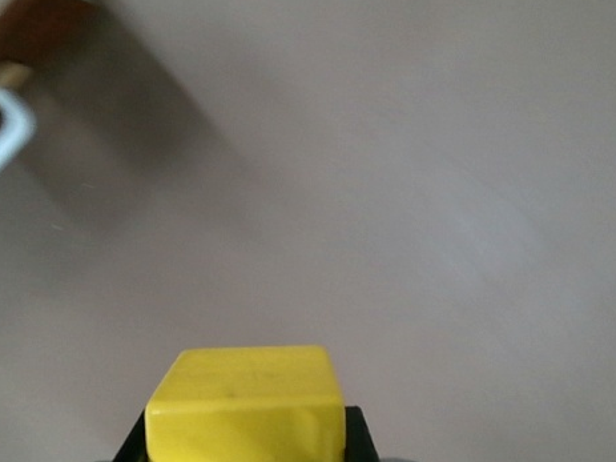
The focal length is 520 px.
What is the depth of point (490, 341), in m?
0.50
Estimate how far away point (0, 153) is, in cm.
35.7
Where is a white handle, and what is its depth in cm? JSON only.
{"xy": [15, 131], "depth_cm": 35.2}
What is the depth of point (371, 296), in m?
0.50
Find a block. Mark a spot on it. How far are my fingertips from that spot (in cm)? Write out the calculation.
Where the fingertips would meet: pixel (252, 430), depth: about 16.4 cm
Block: pixel (244, 421), depth: about 12.8 cm
Ahead = object depth - fingertip depth = 12.8 - 16.4 = -3.6 cm
Right of the fingertips: about 0.0 cm
Down from the fingertips: about -1.5 cm
Straight-line distance = sqrt(ahead^2 + right^2 + down^2) = sqrt((-3.6)^2 + 0.0^2 + (-1.5)^2) = 3.9 cm
